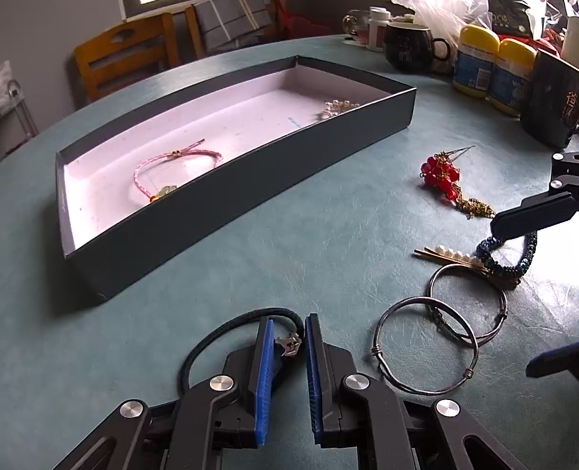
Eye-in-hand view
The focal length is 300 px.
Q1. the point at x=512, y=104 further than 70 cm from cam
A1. no

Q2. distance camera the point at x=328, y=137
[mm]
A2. ~192 mm

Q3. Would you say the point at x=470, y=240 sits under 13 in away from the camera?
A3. yes

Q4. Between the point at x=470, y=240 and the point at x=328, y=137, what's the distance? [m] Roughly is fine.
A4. ~0.11 m

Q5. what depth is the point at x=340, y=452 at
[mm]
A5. ~90 mm

